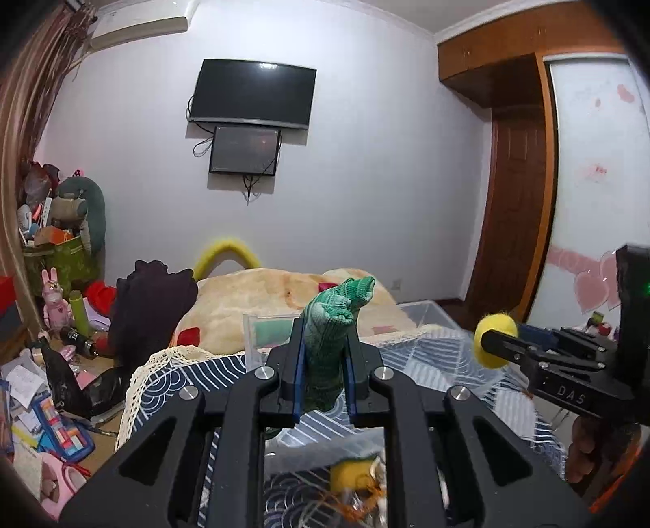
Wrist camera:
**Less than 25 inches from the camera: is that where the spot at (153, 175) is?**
no

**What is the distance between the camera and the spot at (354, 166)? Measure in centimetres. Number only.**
158.5

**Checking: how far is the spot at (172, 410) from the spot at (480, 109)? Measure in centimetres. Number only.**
279.5

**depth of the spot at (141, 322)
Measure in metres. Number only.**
0.544

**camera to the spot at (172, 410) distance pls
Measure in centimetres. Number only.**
5.8

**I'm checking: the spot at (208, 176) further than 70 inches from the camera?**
no

